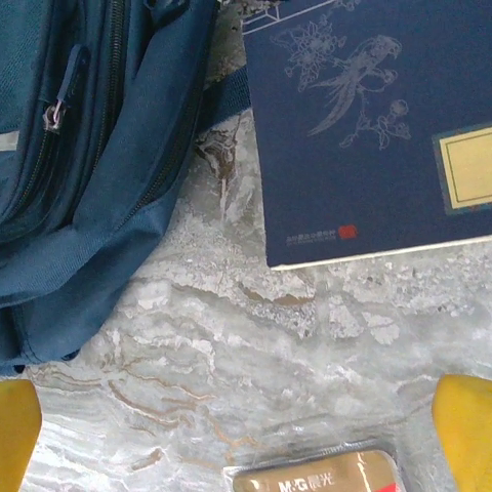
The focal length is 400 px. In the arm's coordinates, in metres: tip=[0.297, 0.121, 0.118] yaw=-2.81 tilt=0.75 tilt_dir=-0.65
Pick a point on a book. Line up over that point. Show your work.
Book: at (408, 113)
Where the gripper would land: (339, 353)
Gap right in the picture ≈ 0.039 m
Gap up in the picture ≈ 0.101 m
Picture right, in the arm's axes = (cos(yaw), sin(yaw)) = (cos(-2.81), sin(-2.81)) = (-0.946, -0.326)
Picture up, in the arm's axes = (-sin(yaw), cos(yaw)) = (0.326, -0.946)
Move = gap right · picture right + gap up · picture up = 0.039 · (-0.946, -0.326) + 0.101 · (0.326, -0.946) = (-0.004, -0.108) m
New position = tip + move = (0.297, 0.121) + (-0.004, -0.108) = (0.293, 0.013) m
Length of the move = √((-0.004)² + (-0.108)²) = 0.108 m
Already lined up (within 0.02 m)? 0.108 ≥ 0.02, so no
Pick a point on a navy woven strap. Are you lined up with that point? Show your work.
Navy woven strap: at (226, 97)
Where the gripper would land: (339, 353)
Gap right in the picture ≈ -0.051 m
Gap up in the picture ≈ 0.136 m
Picture right, in the arm's axes = (cos(yaw), sin(yaw)) = (cos(-2.81), sin(-2.81)) = (-0.946, -0.326)
Picture up, in the arm's axes = (-sin(yaw), cos(yaw)) = (0.326, -0.946)
Move = gap right · picture right + gap up · picture up = -0.051 · (-0.946, -0.326) + 0.136 · (0.326, -0.946) = (0.093, -0.112) m
New position = tip + move = (0.297, 0.121) + (0.093, -0.112) = (0.390, 0.009) m
Length of the move = √(0.093² + (-0.112)²) = 0.146 m
Lined up (within 0.02 m)? 0.146 ≥ 0.02, so no
